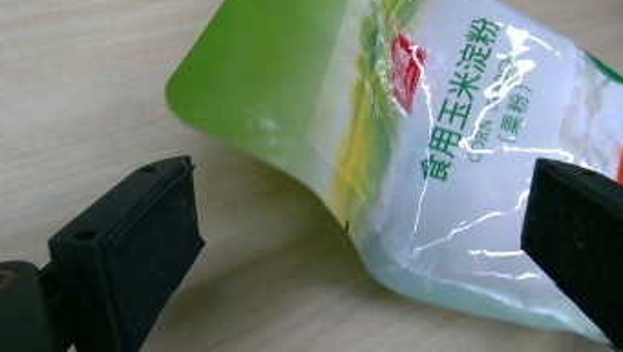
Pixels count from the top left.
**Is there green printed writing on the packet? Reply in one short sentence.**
Yes, the packet has green writing printed on it.

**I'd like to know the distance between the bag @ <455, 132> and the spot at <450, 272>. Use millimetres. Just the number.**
53

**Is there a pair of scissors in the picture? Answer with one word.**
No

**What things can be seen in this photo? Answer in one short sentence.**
A green and white plastic packet and two black gripper fingers are seen on or above a pale wood-grain surface.

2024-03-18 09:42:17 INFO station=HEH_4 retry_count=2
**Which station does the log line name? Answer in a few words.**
Station HEH_4

